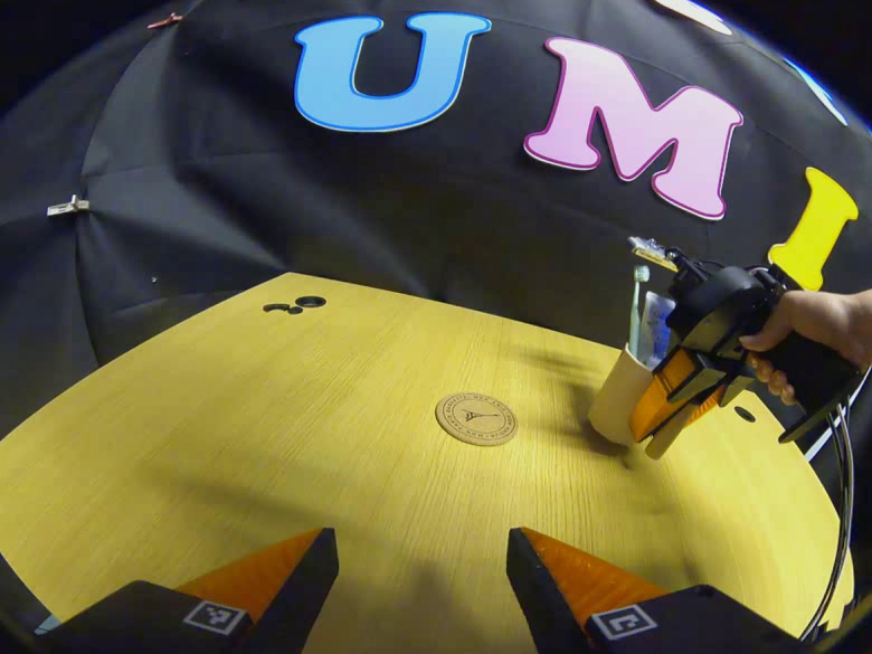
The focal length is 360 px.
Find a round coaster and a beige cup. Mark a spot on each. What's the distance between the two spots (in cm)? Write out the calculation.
Round coaster: pixel (476, 418), depth: about 37.7 cm
Beige cup: pixel (625, 385), depth: about 32.9 cm
Offset across the image: about 15.7 cm
Depth offset = 37.7 - 32.9 = 4.8 cm
Straight-line distance = sqrt(offset across the image^2 + depth offset^2) = sqrt(15.7^2 + 4.8^2) = 16.4 cm
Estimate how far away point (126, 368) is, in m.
0.33
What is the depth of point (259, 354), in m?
0.42
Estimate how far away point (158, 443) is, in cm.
25.4
